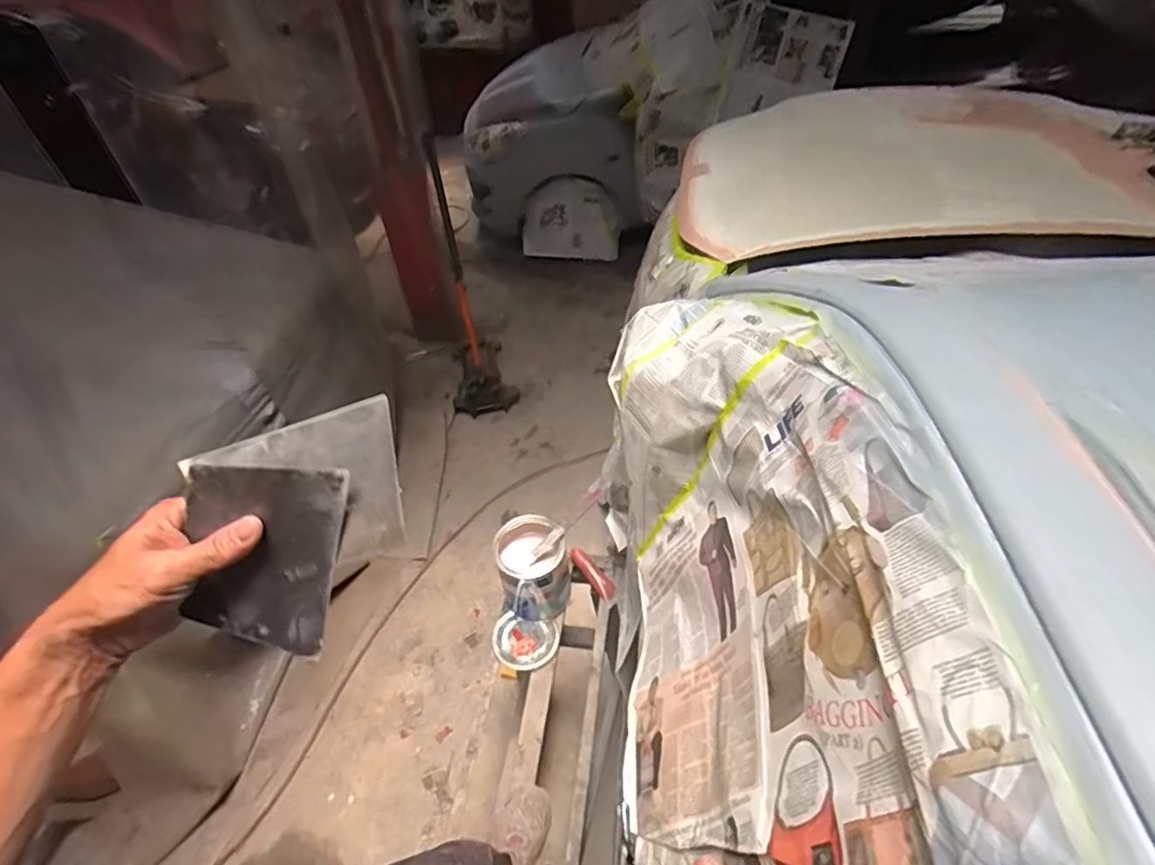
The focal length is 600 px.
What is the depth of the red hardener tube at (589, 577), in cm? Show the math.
Edge pixels: (570, 549), (612, 597)
Physical span ≈ 16.2 cm
Apparent span = √((612 − 570)² + (597 − 549)²) = 64 px
Depth = focal length × physical span / apparent span = 600 × 16.2 / 64 = 151.9 cm
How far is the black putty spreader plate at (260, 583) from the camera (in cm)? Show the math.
Edge pixels: (291, 468), (291, 655)
Physical span ≈ 12.4 cm
Apparent span = 655 − 468 = 187 px
Depth = focal length × physical span / apparent span = 600 × 12.4 / 187 = 39.8 cm
